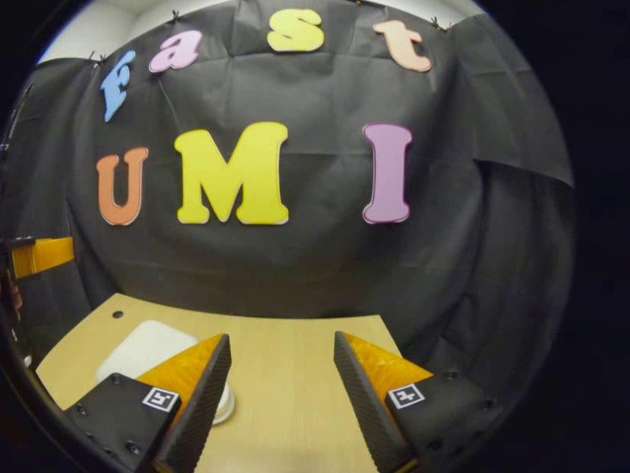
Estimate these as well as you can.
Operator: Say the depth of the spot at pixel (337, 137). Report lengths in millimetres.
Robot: 663mm
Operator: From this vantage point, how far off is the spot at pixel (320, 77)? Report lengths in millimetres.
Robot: 633mm
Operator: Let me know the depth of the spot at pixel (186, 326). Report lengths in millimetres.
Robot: 699mm
